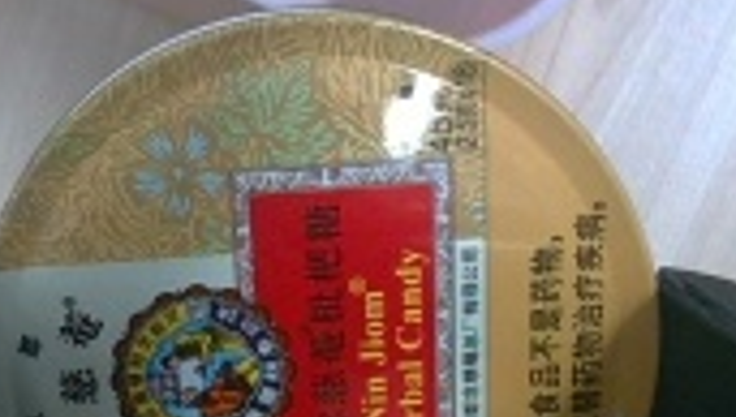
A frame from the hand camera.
Q: Hey, which is nearer the camera, the surface at (385, 367) or the surface at (690, 195)?
A: the surface at (385, 367)
Q: Work out how far the round gold candy tin at (320, 337) is from the camera's viewpoint.
A: 8.9 centimetres
Q: Straight-line distance, the surface at (488, 135) to the round gold candy tin at (320, 337)?
A: 2.4 centimetres
Q: What's the depth to the surface at (454, 277)?
A: 9.1 centimetres
Q: How far does the surface at (488, 135) lie from the point of view of this shot?
A: 9.0 centimetres
Q: Checking: how far is the surface at (118, 393) from my camera right now?
A: 8.8 centimetres
Q: Along the viewing direction, how far away is the surface at (436, 156)?
A: 8.9 centimetres
